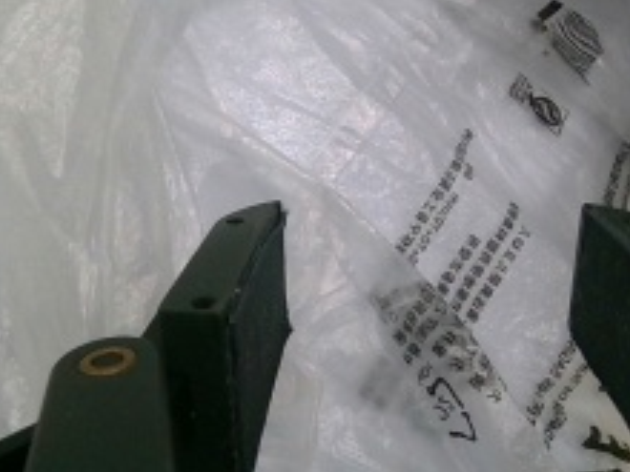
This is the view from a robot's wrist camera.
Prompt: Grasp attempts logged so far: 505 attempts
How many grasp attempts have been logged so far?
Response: 505 attempts

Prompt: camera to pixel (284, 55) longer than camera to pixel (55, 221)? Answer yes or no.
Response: yes

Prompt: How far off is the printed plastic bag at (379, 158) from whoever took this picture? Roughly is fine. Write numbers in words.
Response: sixteen centimetres

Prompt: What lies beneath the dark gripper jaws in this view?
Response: Crinkled translucent plastic

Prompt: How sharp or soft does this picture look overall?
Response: It is somewhat soft and low in resolution, with the small print hard to read.

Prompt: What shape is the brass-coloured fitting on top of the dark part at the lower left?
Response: A round ring

